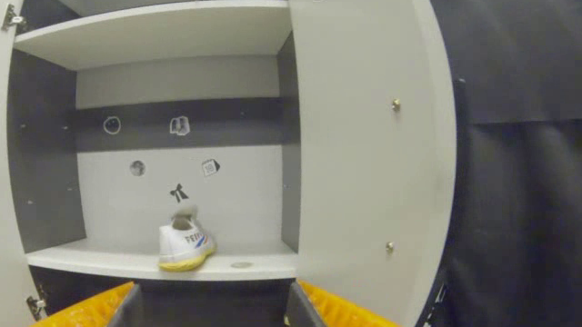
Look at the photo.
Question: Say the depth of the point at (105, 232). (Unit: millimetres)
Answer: The point at (105, 232) is at a depth of 582 millimetres.

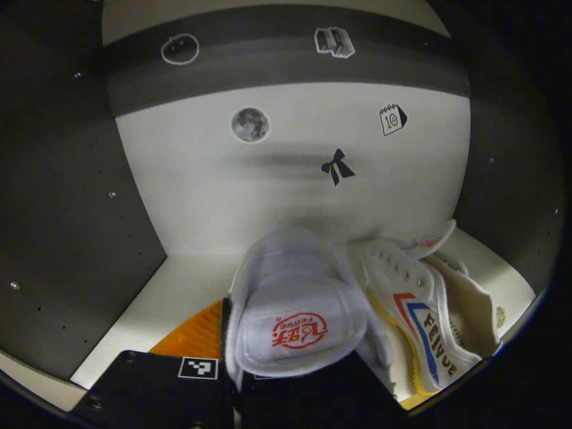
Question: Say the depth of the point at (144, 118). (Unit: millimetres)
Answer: The point at (144, 118) is at a depth of 189 millimetres.

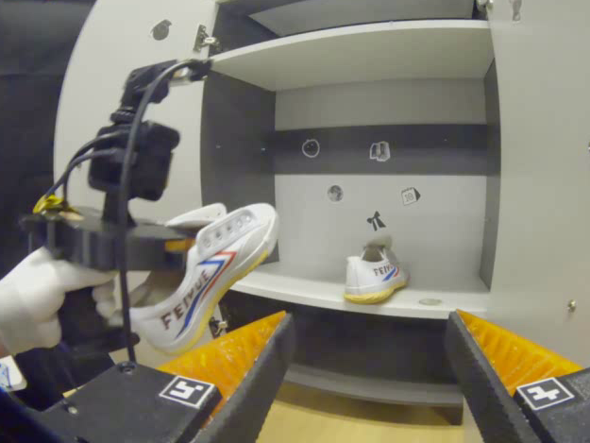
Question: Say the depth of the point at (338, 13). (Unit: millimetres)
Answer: The point at (338, 13) is at a depth of 520 millimetres.

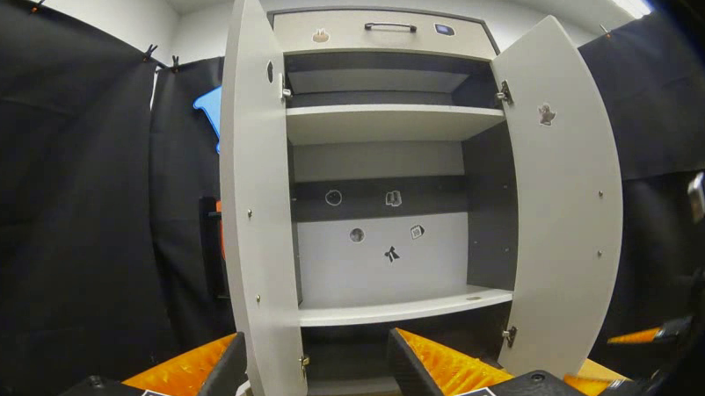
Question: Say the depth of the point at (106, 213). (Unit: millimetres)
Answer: The point at (106, 213) is at a depth of 702 millimetres.

